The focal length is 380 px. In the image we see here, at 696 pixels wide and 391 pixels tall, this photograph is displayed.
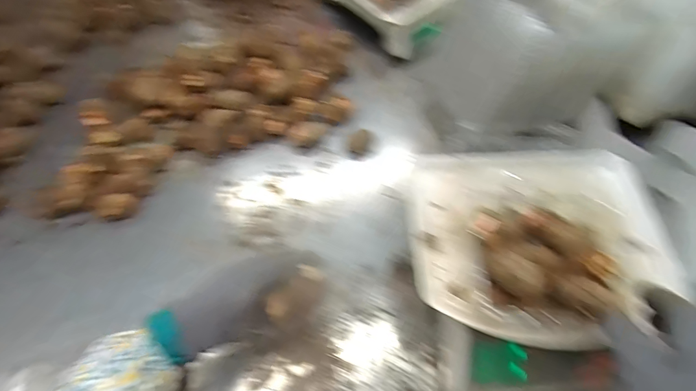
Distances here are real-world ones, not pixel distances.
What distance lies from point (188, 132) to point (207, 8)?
47.8cm

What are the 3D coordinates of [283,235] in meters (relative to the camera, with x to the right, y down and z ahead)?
(-0.100, 0.063, 0.586)

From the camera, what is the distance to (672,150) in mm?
673

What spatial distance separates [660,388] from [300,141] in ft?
1.800

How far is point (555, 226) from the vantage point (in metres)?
0.409

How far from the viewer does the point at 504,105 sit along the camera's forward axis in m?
0.593

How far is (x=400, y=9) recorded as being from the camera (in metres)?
0.732

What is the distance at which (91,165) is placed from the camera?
0.585 meters

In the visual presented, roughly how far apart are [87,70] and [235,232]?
0.496 meters

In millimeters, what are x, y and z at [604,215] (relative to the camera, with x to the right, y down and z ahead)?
(334, 26, 491)

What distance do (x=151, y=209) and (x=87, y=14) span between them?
54.5cm

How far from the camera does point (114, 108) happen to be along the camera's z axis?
2.206 ft

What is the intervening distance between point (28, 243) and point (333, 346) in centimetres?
49.3

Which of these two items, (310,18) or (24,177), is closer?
(24,177)

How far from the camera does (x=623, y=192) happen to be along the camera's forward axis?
1.635 feet

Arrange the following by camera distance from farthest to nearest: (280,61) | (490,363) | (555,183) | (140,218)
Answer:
(280,61)
(140,218)
(555,183)
(490,363)

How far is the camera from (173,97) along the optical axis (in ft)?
2.134

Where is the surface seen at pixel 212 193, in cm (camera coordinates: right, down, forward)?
(-21.5, -0.3, 59.9)

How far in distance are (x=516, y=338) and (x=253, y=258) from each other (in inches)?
14.46

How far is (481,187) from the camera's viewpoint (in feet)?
1.592

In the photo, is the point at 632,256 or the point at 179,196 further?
the point at 179,196

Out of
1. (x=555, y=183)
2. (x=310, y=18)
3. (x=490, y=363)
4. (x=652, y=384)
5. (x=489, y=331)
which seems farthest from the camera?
(x=310, y=18)

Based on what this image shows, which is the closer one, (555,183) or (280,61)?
(555,183)
